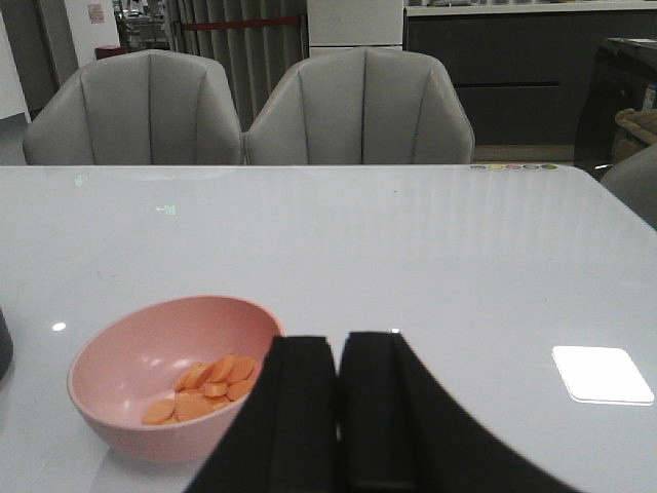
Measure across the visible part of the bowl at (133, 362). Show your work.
Physical span ≈ 12.6 cm
Edges: (119, 450), (206, 296)
Apparent span = √((206 − 119)² + (450 − 296)²) = 177 px
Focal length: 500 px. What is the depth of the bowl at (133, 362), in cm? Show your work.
Depth = focal length × physical span / apparent span = 500 × 12.6 / 177 = 35.6 cm
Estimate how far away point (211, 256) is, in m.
0.583
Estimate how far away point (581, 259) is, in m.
0.552
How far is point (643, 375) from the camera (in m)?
0.383
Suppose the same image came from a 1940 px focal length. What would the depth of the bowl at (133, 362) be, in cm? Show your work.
Depth = focal length × physical span / apparent span = 1940 × 12.6 / 177 = 138.1 cm
